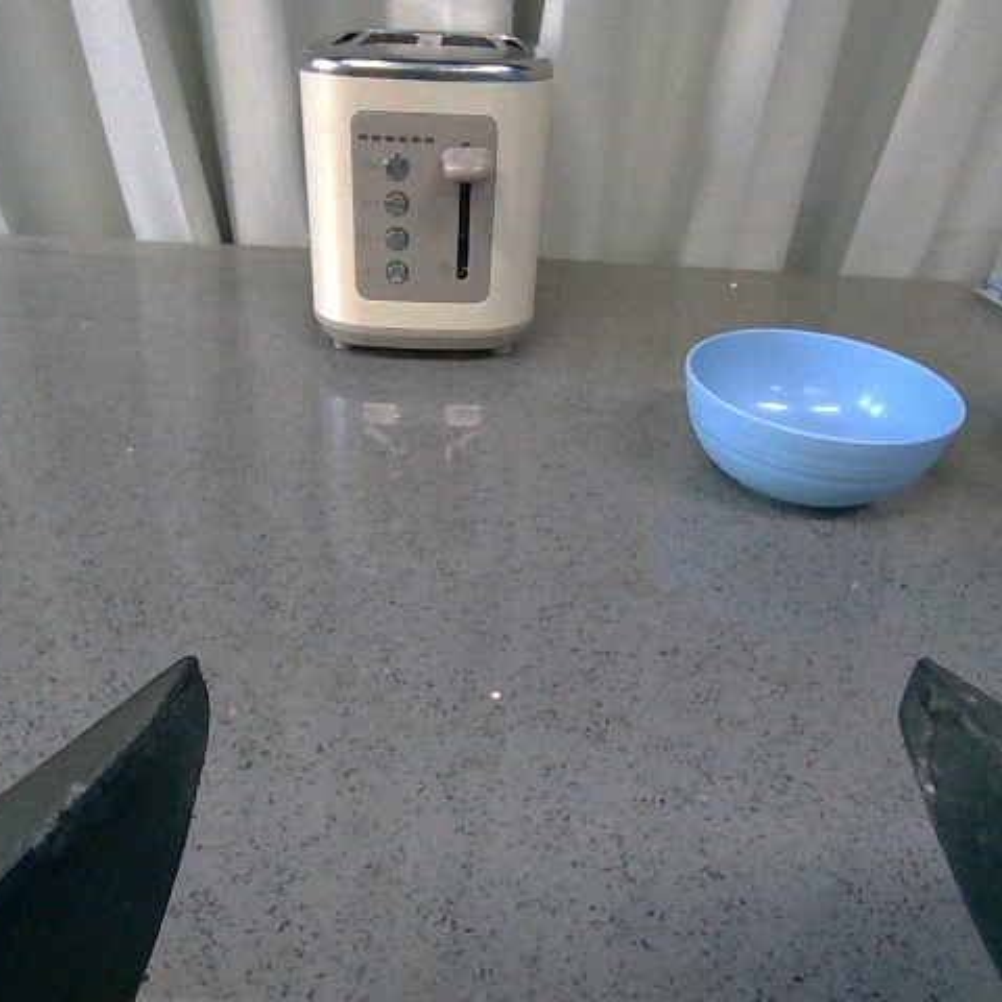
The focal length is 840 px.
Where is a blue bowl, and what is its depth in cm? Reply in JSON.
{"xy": [848, 418], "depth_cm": 46.5}
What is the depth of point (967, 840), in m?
0.088
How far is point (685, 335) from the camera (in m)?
0.630
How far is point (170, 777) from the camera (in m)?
0.088
